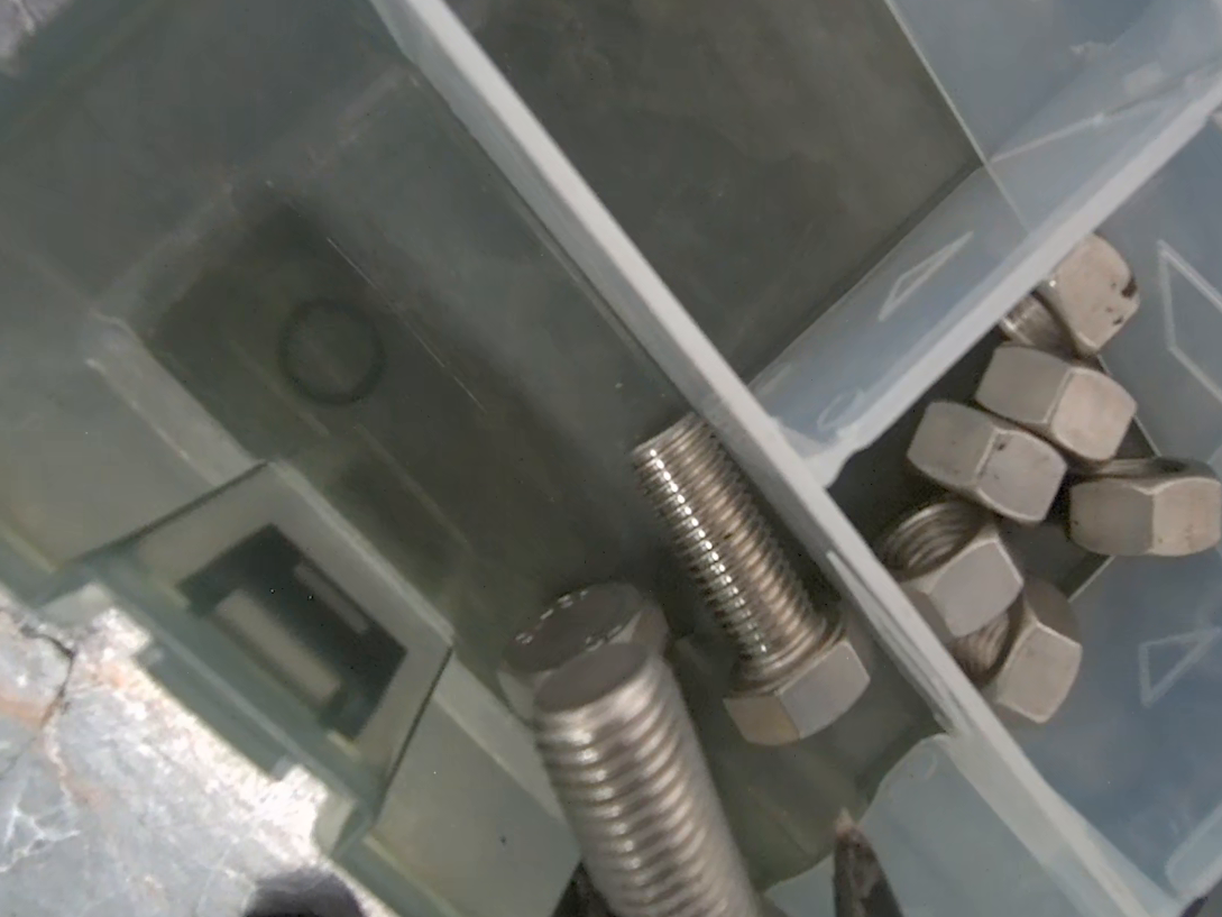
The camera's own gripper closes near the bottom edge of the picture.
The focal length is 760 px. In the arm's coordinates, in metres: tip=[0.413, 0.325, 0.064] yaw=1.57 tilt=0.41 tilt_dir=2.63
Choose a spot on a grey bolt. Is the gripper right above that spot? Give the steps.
Grey bolt: at (801, 681)
Going straight down, the gripper lands at: (746, 913)
Offset right in the picture ≈ 0.015 m
Offset up in the picture ≈ 0.019 m
Picture right, in the arm's axes = (cos(yaw), sin(yaw)) = (cos(1.57), sin(1.57)) = (0.001, 1.000)
Picture up, in the arm's axes = (-sin(yaw), cos(yaw)) = (-1.000, 0.001)
Move = offset right × picture right + offset up × picture up = 0.015 × (0.001, 1.000) + 0.019 × (-1.000, 0.001) = (-0.019, 0.015) m
Target = tip + move = (0.413, 0.325) + (-0.019, 0.015) = (0.394, 0.340) m
Distance to move = √((-0.019)² + 0.015²) = 0.024 m
Lined up (within 0.02 m)? 0.024 ≥ 0.02, so no
